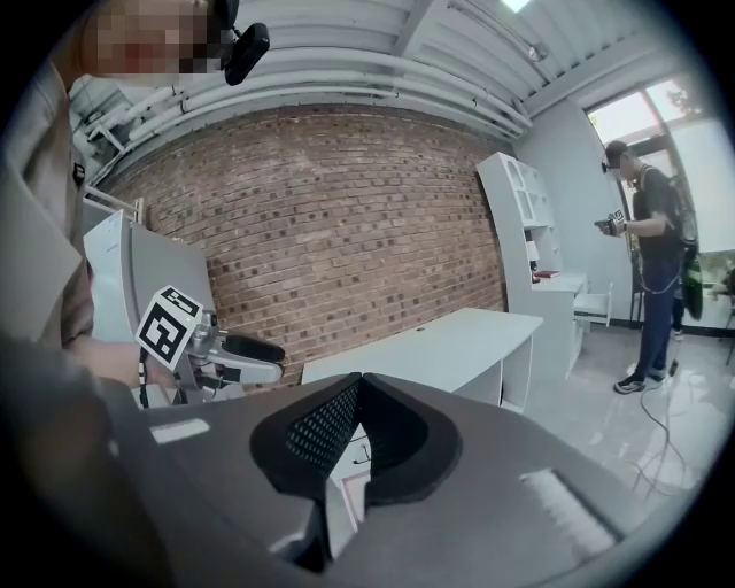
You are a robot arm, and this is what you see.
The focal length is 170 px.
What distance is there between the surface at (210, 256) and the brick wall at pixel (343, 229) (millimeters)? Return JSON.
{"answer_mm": 774}
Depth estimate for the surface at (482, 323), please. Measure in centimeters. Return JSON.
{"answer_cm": 86.9}
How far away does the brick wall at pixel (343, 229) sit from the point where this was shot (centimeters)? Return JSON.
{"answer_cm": 96.0}
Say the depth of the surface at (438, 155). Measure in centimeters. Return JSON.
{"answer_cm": 113.3}
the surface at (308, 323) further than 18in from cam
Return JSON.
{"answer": true}
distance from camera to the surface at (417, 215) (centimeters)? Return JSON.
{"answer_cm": 108.3}
